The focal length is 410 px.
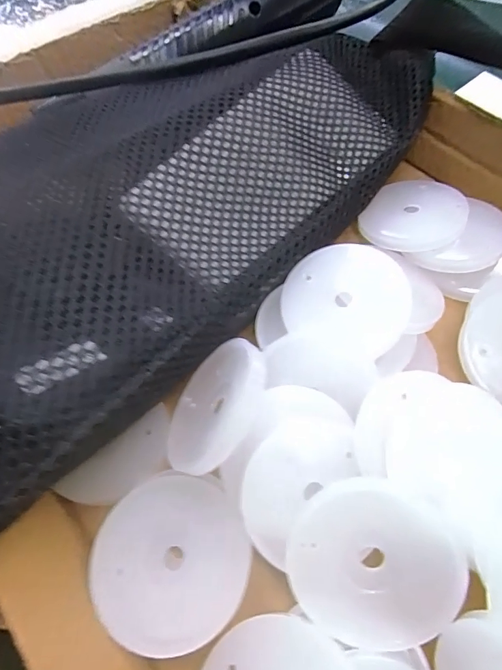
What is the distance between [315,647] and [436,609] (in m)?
0.038

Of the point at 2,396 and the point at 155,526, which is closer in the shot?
the point at 2,396

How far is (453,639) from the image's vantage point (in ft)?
0.394

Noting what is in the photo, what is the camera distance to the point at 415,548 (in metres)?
0.124

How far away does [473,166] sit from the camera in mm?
212

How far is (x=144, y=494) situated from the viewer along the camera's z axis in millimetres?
148

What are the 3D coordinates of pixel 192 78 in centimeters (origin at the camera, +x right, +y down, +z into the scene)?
(-3.0, -12.9, 20.6)

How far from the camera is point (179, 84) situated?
0.203 metres

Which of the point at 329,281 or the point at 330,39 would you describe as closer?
the point at 329,281

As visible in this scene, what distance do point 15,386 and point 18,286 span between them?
0.134 feet

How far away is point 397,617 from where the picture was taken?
125 millimetres

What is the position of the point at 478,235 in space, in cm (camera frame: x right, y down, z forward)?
(10.7, -4.7, 19.2)

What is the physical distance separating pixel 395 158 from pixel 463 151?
42 mm

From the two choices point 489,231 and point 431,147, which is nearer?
point 489,231

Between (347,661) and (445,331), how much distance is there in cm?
13.2

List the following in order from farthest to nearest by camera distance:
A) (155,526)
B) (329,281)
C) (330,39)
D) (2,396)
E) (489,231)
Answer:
1. (330,39)
2. (489,231)
3. (329,281)
4. (155,526)
5. (2,396)

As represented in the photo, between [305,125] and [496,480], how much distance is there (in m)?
0.170

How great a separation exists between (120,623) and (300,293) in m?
0.132

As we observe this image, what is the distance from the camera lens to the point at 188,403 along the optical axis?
159 millimetres

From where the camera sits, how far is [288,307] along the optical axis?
0.548 ft

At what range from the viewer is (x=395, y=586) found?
126mm

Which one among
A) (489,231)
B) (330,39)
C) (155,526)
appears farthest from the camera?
(330,39)

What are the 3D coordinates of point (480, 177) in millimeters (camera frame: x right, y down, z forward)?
(119, -82, 212)
